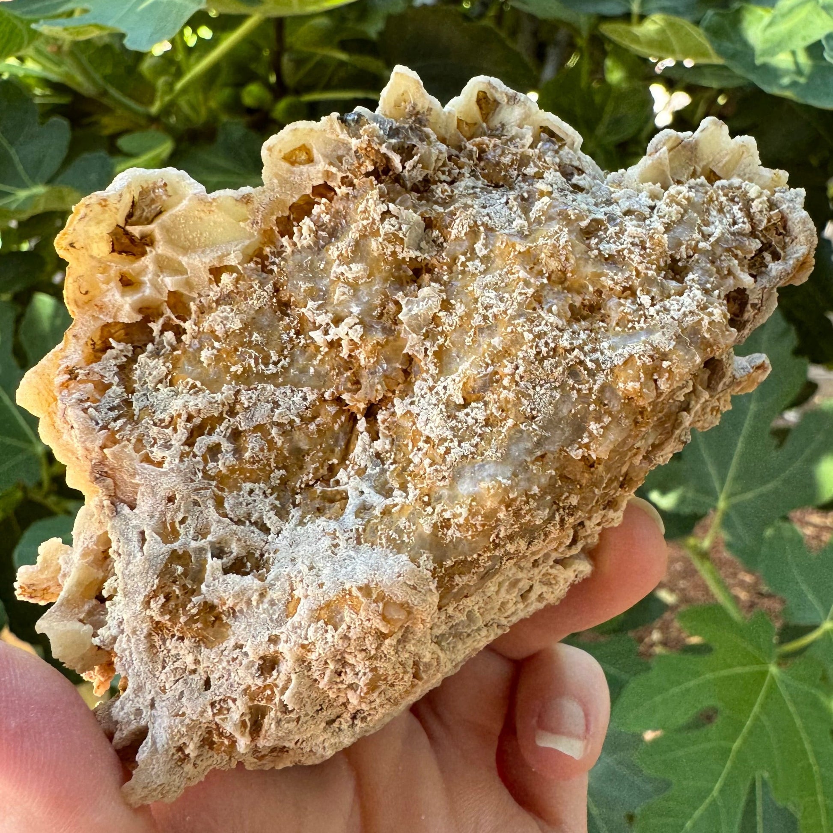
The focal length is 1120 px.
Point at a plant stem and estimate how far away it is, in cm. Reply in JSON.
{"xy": [210, 59], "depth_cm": 42.6}
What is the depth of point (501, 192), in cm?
29.8
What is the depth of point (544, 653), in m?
0.402
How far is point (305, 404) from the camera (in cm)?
29.5
